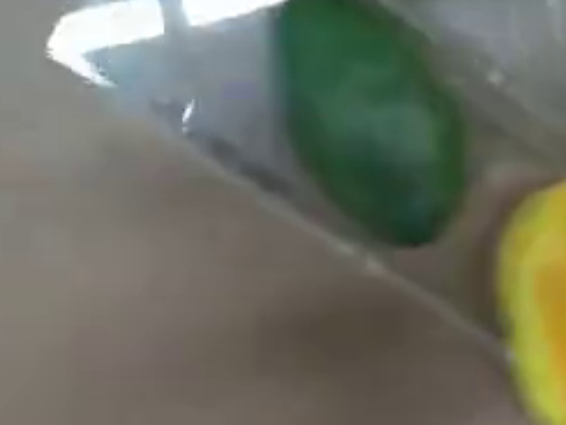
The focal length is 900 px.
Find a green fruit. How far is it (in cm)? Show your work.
Position in the image: (373, 118)
Opposite edges: (298, 158), (430, 72)
Apparent span = √((430 − 298)² + (158 − 72)²) = 158 px
Physical span ≈ 5.3 cm
Depth = focal length × physical span ÷ apparent span = 900 × 5.3 ÷ 158 = 30.2 cm
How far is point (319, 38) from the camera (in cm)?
29.4
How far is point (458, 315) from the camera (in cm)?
40.2
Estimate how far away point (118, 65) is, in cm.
36.1
